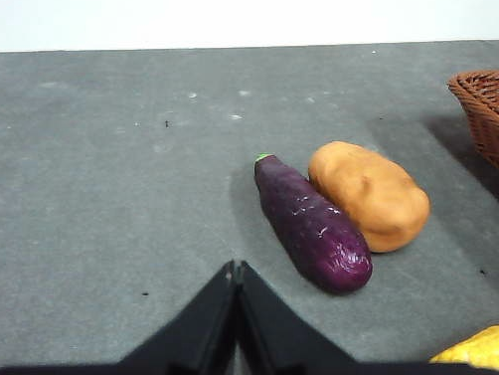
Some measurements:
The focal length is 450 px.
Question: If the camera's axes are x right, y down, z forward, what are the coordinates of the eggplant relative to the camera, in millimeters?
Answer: (54, 38, 268)

